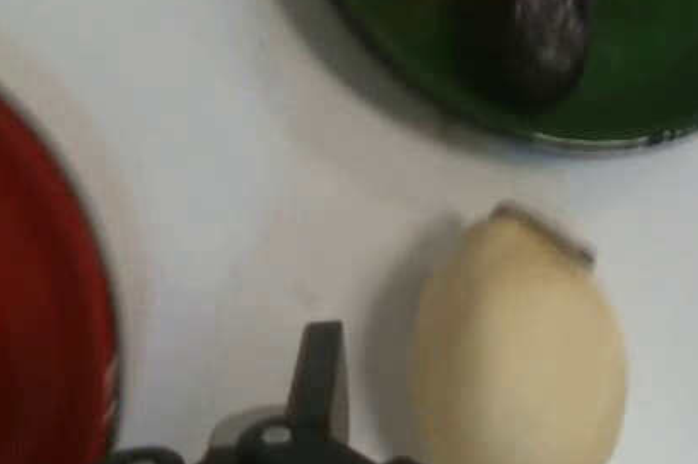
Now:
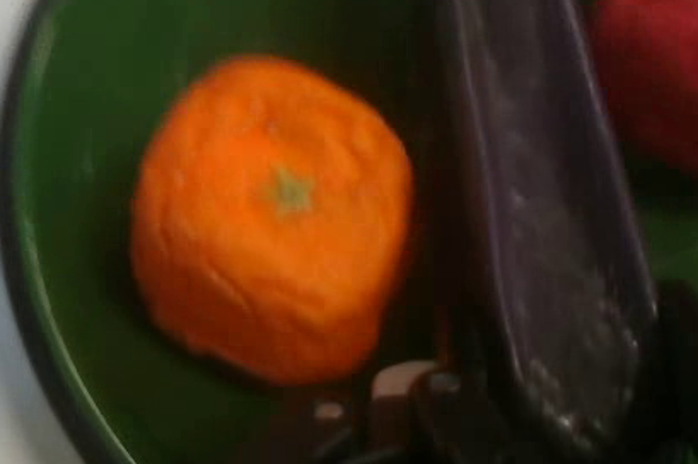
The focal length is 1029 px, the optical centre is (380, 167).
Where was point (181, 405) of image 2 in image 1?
out of view
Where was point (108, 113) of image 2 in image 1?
out of view
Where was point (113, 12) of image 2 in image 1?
out of view
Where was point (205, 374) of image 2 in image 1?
out of view
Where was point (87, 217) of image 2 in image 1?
out of view
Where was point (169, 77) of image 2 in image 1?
out of view
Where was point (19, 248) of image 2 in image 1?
out of view
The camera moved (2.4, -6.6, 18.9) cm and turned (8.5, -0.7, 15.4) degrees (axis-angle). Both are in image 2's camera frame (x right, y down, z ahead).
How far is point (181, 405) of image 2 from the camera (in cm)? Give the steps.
Same point in image 1: out of view, so can't triangulate
Depth ≈ 22.6 cm
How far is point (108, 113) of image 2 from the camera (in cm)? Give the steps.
Same point in image 1: out of view, so can't triangulate
Depth ≈ 23.8 cm
